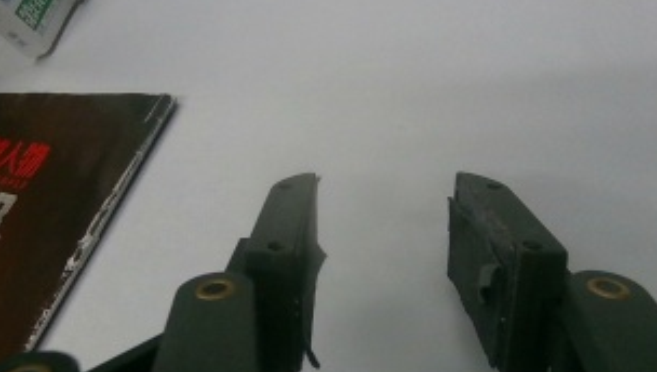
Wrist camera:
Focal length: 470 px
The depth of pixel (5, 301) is 0.18 metres.
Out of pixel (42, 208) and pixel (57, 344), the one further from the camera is pixel (42, 208).
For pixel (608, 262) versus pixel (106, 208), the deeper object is pixel (106, 208).
